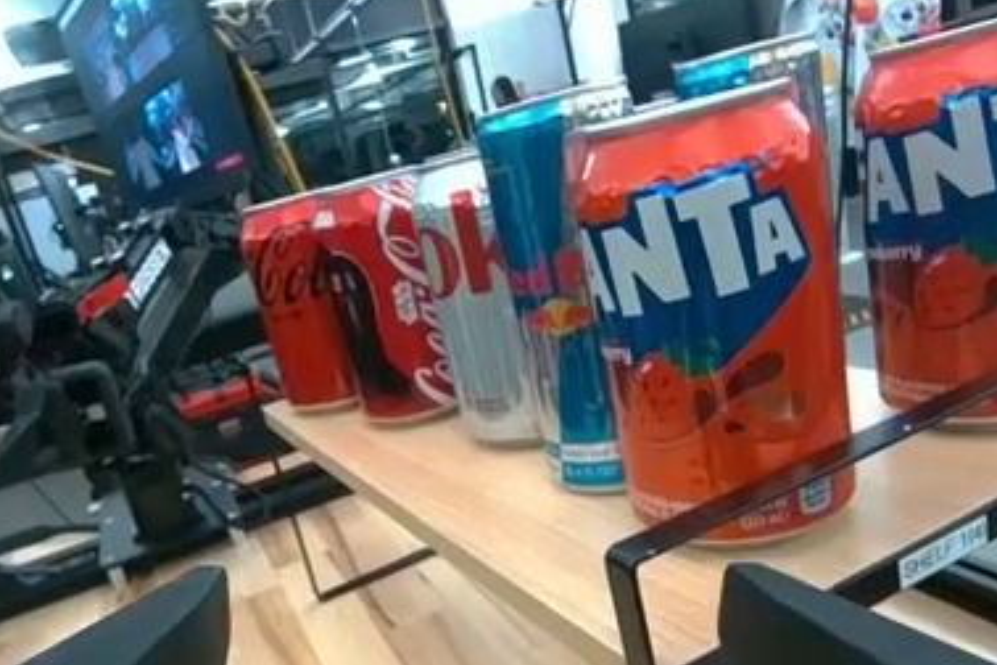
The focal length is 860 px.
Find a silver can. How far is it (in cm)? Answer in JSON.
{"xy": [478, 325], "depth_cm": 35.3}
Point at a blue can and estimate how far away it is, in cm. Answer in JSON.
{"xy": [526, 130], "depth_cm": 27.2}
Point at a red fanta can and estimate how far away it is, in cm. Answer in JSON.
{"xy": [982, 104], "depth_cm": 23.8}
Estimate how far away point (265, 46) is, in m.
4.76
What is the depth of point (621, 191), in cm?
21.8
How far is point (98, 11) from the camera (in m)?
1.30
